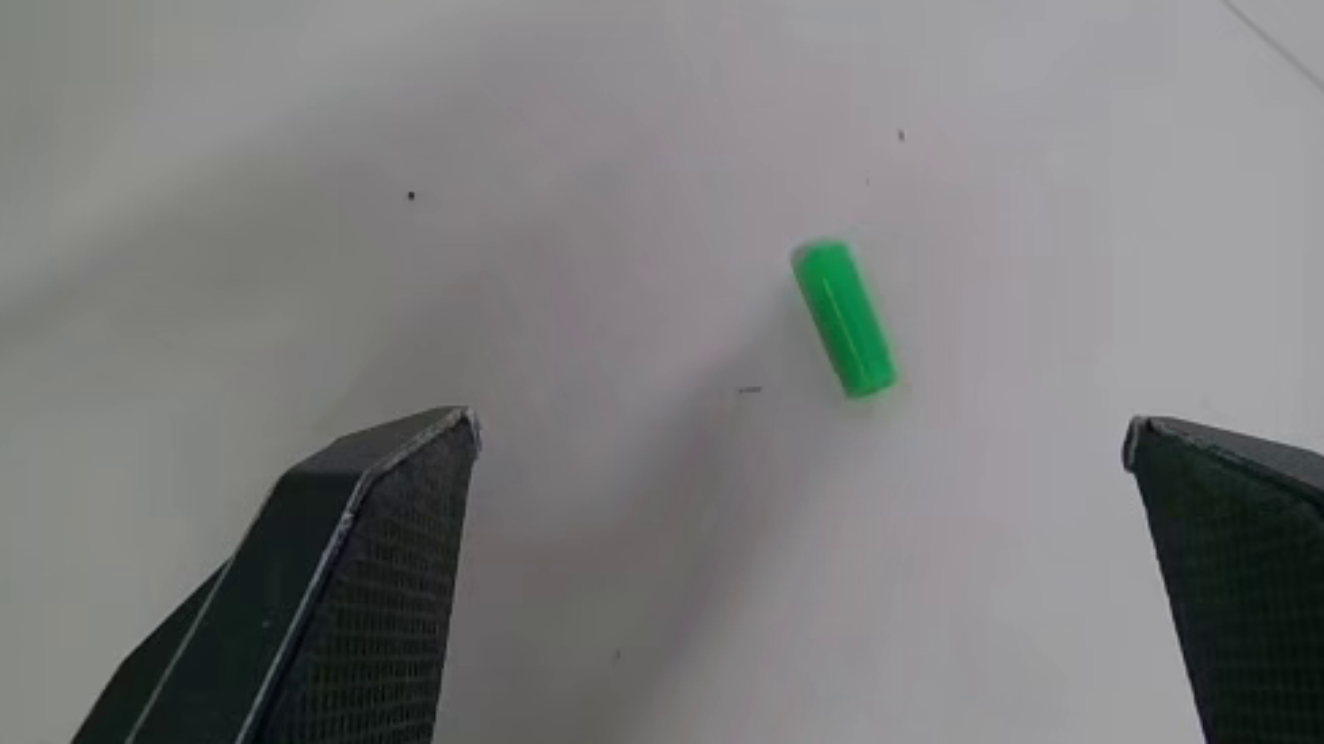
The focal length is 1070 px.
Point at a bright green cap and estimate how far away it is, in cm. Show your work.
Position in the image: (824, 266)
Opposite edges: (813, 241), (875, 391)
Apparent size = sqrt((875 - 813)^2 + (391 - 241)^2) = 162 px
Physical size: about 3.1 cm
Distance from the camera = focal length * physical size / apparent size = 1070 * 3.1 / 162 = 20.5 cm
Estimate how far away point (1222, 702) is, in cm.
8.4
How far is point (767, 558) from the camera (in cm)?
18.9
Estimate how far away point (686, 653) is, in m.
0.176
